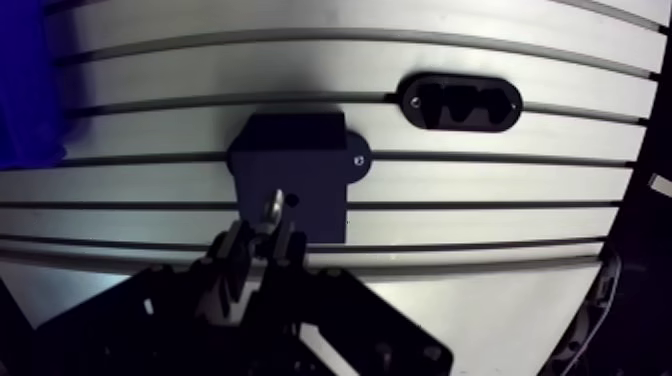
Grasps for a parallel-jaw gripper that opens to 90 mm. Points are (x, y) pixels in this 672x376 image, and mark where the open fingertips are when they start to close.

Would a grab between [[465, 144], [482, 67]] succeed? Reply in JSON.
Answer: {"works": true}

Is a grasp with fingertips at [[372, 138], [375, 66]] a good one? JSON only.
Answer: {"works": false, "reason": "misses"}

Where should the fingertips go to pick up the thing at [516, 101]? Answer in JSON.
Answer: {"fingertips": [[458, 140], [467, 71]]}

